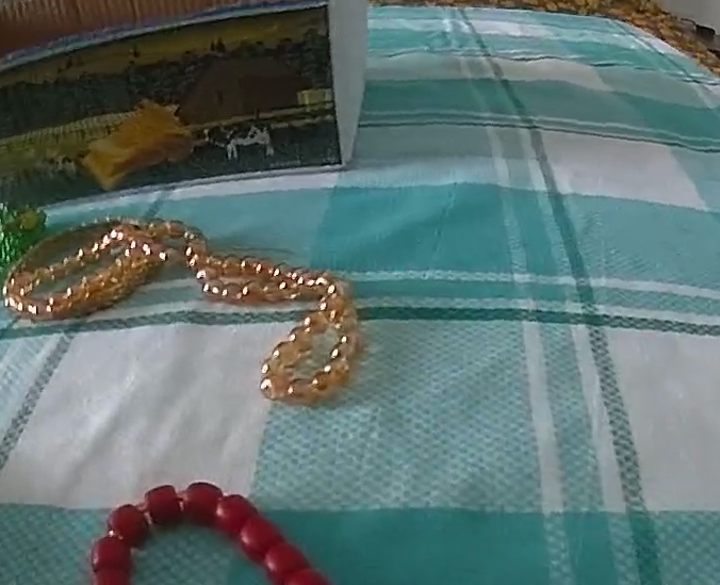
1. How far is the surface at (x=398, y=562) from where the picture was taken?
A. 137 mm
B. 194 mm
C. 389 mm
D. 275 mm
A.
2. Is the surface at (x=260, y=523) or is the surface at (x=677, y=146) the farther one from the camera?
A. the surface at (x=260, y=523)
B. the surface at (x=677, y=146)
B.
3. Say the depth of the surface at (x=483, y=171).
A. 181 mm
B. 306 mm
B.
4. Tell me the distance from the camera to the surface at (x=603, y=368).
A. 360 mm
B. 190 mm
B.
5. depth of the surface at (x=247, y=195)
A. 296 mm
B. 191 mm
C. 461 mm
A.
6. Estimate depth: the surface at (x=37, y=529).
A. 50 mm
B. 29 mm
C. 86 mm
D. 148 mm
D.
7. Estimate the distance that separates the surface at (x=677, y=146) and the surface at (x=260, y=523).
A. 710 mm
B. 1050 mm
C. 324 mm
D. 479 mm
C.
